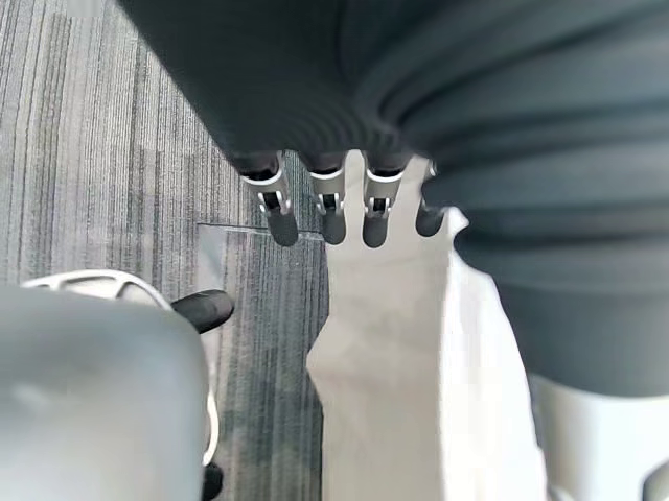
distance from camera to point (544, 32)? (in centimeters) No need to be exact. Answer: 4
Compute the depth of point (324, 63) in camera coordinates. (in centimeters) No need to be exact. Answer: 6
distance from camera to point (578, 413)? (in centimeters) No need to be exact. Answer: 7
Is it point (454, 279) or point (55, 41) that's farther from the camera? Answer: point (55, 41)
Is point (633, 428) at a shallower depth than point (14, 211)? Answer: Yes.
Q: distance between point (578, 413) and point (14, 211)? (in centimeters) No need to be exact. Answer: 71
